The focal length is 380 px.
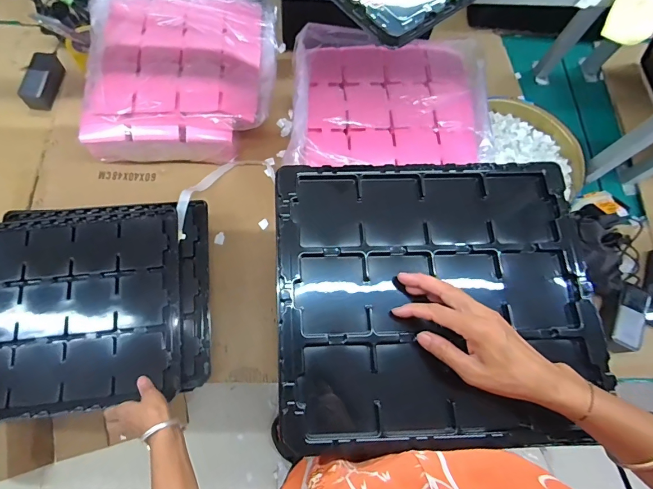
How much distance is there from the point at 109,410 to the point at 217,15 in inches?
30.04

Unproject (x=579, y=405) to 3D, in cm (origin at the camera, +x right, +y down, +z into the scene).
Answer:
(23.0, 14.8, 37.0)

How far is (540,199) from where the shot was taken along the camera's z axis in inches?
20.48

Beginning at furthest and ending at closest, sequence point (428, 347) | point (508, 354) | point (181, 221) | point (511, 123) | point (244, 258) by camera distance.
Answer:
point (511, 123) → point (244, 258) → point (181, 221) → point (428, 347) → point (508, 354)

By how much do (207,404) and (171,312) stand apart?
77.4 centimetres

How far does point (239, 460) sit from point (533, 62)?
1.465 metres

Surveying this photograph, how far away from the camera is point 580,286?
0.484 meters

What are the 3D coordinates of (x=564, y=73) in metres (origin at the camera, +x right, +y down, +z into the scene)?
(0.596, -0.433, 1.021)

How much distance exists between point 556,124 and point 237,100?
693 mm

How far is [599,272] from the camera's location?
791 millimetres

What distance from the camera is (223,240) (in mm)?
776

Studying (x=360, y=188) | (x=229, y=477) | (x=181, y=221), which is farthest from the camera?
(x=229, y=477)

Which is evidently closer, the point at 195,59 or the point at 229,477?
the point at 195,59

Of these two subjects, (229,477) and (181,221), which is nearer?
(181,221)

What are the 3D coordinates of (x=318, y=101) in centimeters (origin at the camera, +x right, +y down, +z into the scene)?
(-1.8, -27.0, 71.4)

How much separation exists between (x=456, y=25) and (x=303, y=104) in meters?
0.594

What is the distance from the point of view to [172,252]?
0.671 metres

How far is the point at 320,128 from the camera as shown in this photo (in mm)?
701

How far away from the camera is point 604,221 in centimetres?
85.0

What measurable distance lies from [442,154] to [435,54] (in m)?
0.219

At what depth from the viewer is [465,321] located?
1.306ft

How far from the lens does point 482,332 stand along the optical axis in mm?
391

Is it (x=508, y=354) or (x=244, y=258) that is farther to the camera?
(x=244, y=258)
